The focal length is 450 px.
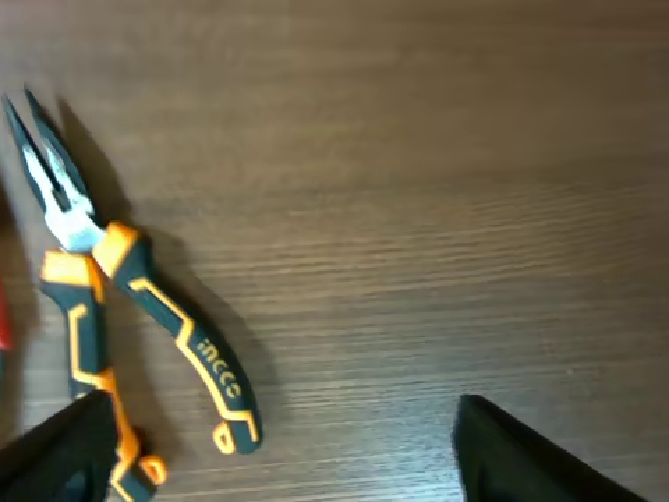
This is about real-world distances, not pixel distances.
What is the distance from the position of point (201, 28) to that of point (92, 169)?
75mm

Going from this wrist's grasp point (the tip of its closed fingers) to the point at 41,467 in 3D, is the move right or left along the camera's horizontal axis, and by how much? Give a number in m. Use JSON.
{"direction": "left", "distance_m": 0.033}

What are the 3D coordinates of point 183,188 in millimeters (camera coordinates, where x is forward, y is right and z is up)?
(184, -64, 26)

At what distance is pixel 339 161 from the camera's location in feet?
0.654

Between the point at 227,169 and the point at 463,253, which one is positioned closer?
the point at 227,169

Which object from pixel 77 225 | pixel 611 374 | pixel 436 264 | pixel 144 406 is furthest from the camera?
pixel 611 374

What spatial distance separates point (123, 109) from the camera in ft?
0.585

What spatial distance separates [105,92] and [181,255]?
74 millimetres

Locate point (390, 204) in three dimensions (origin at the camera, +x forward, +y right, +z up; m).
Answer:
(0.205, 0.024, 0.021)

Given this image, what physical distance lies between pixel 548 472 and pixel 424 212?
0.151 meters

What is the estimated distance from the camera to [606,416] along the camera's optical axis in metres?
0.231

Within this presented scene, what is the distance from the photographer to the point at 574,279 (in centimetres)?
22.6

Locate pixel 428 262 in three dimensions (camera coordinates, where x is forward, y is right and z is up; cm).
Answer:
(20.9, 4.2, -0.5)

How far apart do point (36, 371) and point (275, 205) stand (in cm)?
12.0

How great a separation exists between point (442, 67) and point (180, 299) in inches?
6.11

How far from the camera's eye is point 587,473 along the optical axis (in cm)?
6.6

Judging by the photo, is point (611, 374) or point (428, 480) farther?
point (611, 374)

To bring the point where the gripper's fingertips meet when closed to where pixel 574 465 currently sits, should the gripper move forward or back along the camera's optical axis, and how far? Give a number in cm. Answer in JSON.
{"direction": "back", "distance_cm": 2.6}

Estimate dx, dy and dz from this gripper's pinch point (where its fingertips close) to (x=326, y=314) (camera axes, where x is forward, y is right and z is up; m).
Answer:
(0.105, 0.006, 0.007)

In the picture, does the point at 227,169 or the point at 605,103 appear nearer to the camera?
the point at 227,169

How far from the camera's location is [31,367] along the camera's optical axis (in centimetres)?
17.1

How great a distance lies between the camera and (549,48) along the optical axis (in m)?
0.222

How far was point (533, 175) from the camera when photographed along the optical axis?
22.0 centimetres

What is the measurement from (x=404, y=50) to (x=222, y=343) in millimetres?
150

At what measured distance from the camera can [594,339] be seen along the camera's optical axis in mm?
229

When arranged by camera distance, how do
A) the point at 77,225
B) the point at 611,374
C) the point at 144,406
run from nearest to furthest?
the point at 77,225
the point at 144,406
the point at 611,374

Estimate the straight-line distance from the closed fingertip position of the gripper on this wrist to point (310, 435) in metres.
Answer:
0.114
